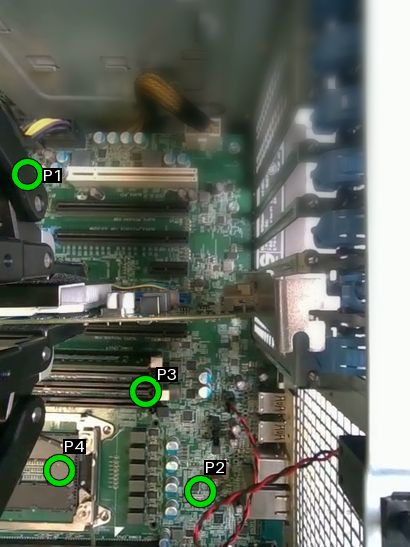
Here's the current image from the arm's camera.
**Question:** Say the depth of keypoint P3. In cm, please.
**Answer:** 22.1 cm

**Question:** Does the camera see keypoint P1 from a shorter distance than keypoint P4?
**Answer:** yes

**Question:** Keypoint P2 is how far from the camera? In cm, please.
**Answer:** 22.3 cm

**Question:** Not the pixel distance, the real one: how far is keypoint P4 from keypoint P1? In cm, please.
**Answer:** 21.2 cm

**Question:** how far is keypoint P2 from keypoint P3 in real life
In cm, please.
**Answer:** 7.7 cm

